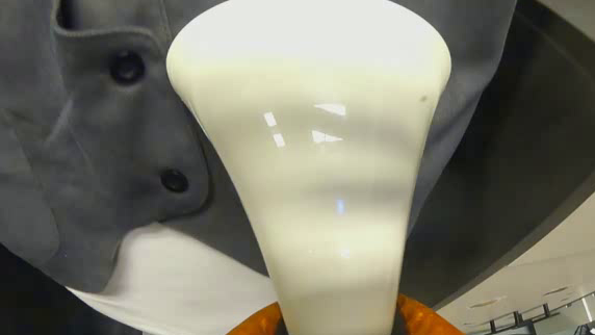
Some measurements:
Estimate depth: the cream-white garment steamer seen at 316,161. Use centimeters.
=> The depth is 10.7 cm.
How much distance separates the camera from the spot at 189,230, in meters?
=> It's 0.226 m away.
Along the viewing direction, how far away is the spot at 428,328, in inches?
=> Roughly 4.3 in.
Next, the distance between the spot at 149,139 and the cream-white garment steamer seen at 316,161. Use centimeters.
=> Estimated: 10.9 cm.
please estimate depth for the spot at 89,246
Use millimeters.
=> Close to 218 mm.
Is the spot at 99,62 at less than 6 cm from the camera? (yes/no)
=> no
